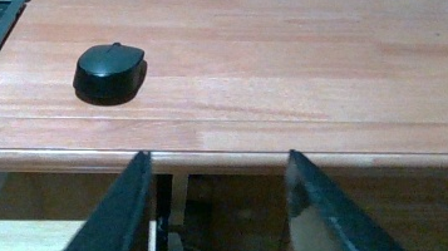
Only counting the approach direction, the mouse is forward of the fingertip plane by 30 cm.
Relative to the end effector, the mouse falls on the left.
